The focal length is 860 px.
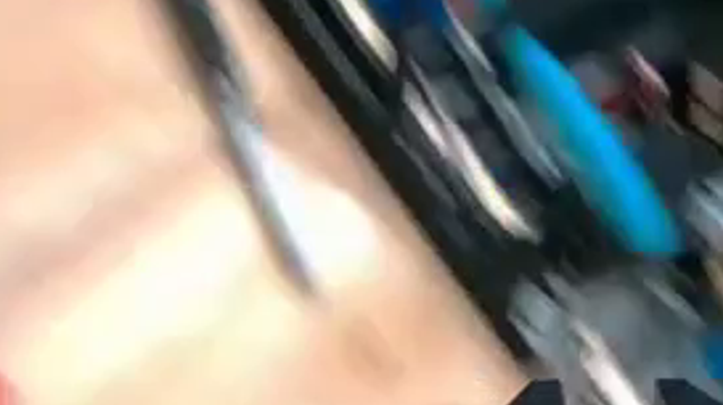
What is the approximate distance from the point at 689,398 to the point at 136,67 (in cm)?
39.9

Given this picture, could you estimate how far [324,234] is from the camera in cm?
51.1

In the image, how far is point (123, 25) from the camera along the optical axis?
0.463 meters

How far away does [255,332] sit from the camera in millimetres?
419

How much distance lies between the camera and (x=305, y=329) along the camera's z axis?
452mm

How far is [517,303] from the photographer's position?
624 millimetres

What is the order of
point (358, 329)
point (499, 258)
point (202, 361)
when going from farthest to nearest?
point (499, 258) → point (358, 329) → point (202, 361)

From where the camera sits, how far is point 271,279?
0.451 meters

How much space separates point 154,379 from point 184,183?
0.111 m

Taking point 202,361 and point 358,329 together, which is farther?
point 358,329

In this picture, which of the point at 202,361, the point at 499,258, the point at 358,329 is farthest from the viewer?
the point at 499,258

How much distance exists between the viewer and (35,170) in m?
0.368

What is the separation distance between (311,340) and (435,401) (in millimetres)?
107

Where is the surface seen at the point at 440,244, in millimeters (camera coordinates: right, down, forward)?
(59, 31, 614)

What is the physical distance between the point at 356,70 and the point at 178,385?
29.9 cm

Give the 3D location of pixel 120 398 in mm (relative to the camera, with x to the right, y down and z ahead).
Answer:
(-89, 75, 340)

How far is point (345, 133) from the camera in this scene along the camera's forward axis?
1.952ft

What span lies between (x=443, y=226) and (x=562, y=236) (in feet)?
0.286

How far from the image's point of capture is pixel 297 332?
0.444 m

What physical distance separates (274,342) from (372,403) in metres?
0.073

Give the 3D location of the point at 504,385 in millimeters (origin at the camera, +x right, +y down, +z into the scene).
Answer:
(102, 130, 595)
